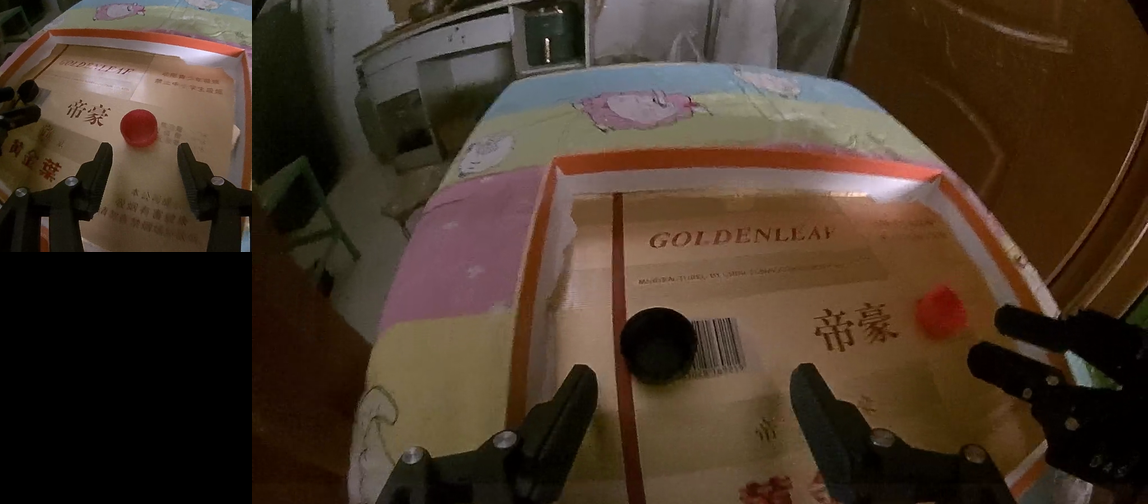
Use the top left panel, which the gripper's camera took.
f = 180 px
the red cap at (139, 127) breadth = 31 mm
